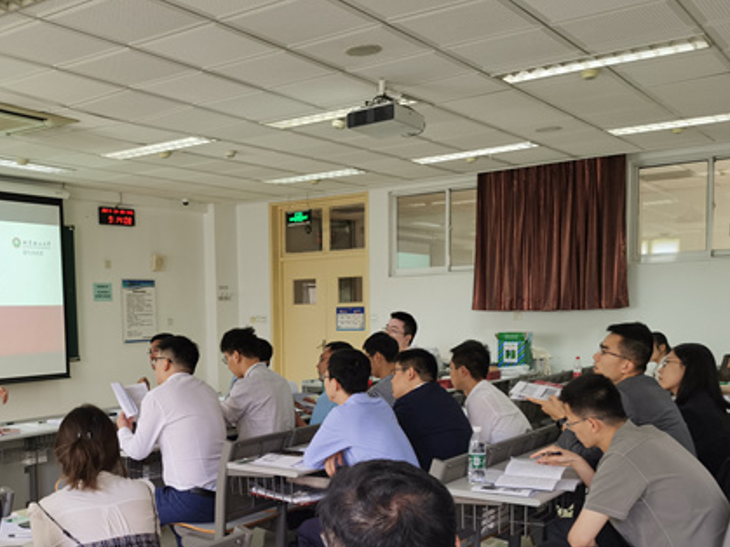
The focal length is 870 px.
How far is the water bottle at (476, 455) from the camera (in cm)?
346.2
